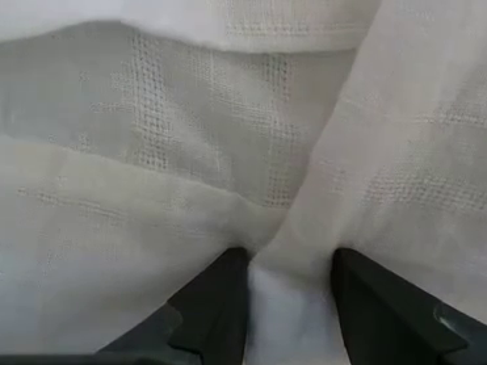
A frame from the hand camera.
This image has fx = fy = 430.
Input: If the end effector should aim straight at the cloth near (399, 107), what in-plane move is needed (cm)? Return JSON. Use signs: + is right and up.
Output: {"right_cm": 2.4, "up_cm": 4.1}
